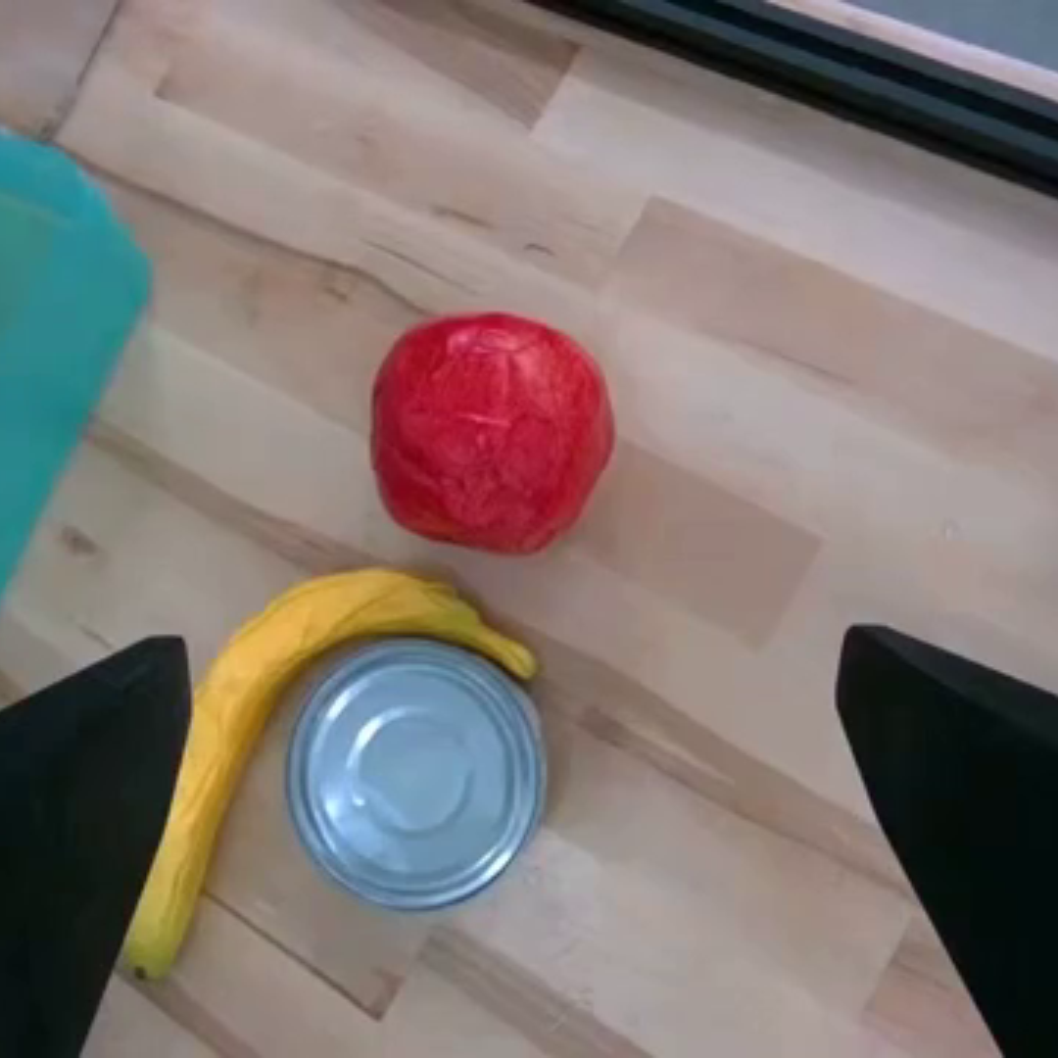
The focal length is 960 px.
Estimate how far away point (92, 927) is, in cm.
8.3
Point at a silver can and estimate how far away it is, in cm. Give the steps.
Location: (415, 745)
Edge pixels: (415, 639), (415, 909)
Apparent span = 909 - 639 = 270 px
Real span: about 8.5 cm
Distance from the camera = focal length * real span / apparent span = 960 * 8.5 / 270 = 30.2 cm
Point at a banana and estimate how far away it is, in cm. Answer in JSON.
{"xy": [357, 603], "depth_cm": 32.4}
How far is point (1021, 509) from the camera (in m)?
0.310
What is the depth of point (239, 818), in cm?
35.2
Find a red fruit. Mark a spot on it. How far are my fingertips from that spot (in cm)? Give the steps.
Where the fingertips would meet: pixel (540, 686), depth: about 10.9 cm
Red fruit: pixel (495, 424), depth: about 27.6 cm
Forward = object depth - fingertip depth = 27.6 - 10.9 = 16.7 cm
Right of the fingertips: about 0.3 cm
Down from the fingertips: about -4.7 cm
Straight-line distance = sqrt(forward^2 + right^2 + down^2) = sqrt(16.7^2 + 0.3^2 + (-4.7)^2) = 17.4 cm
